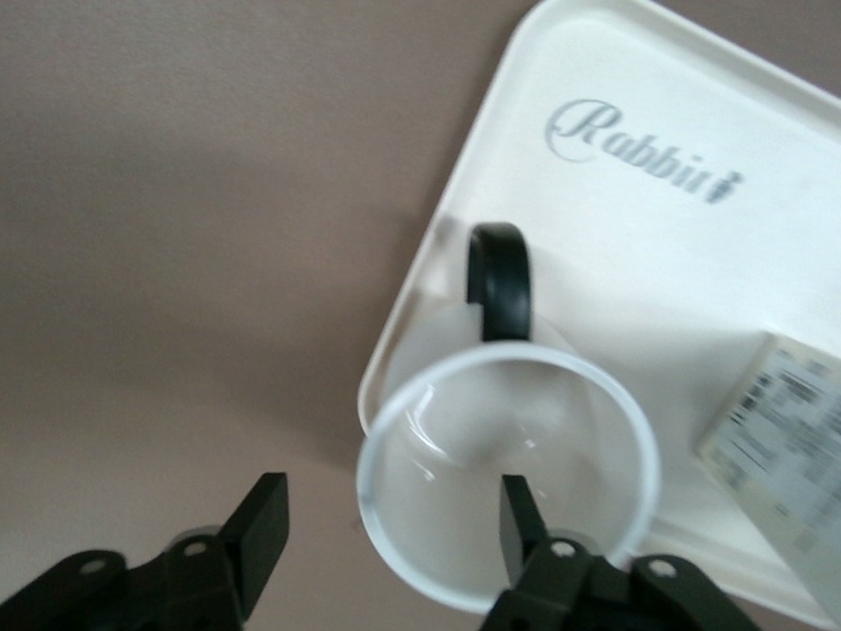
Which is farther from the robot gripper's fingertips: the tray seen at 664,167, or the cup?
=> The tray
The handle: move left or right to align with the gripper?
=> Left
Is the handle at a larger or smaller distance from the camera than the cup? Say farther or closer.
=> Closer
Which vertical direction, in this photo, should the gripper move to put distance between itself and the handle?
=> Down
